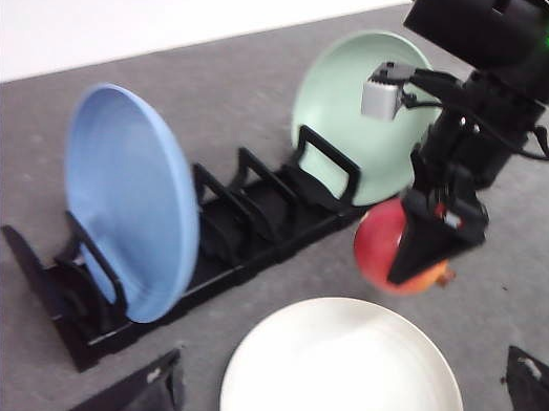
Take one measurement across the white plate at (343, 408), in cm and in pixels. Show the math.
Physical size ≈ 20.6 cm
Edge pixels: (220, 398), (460, 398)
Apparent size = 460 - 220 = 240 px
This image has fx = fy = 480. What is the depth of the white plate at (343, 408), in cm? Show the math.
Depth = focal length · physical size / apparent size = 480 · 20.6 / 240 = 41.2 cm
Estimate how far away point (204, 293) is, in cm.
47.4
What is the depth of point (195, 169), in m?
0.509
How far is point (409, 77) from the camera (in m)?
0.345
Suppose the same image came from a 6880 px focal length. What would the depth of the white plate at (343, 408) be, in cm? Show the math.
Depth = focal length · physical size / apparent size = 6880 · 20.6 / 240 = 590.5 cm
